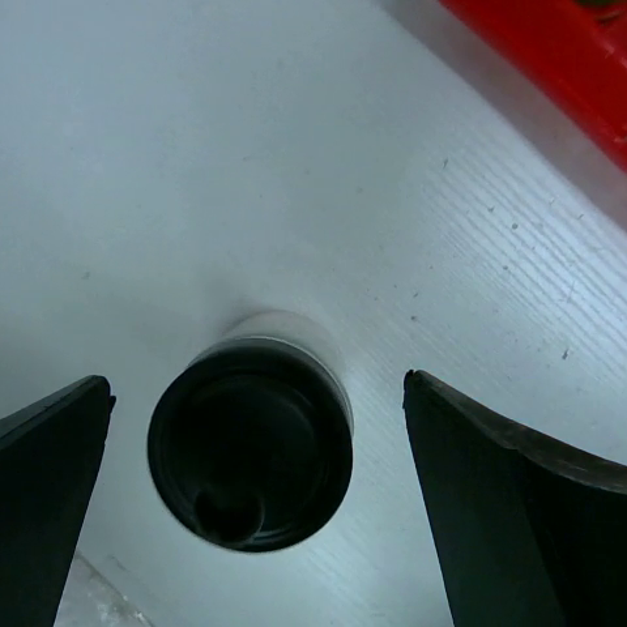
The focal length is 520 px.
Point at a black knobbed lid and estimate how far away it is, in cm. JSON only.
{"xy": [250, 444], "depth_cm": 13.9}
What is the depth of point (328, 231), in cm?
24.6
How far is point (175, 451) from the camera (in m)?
0.15
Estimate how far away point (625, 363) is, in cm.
23.9
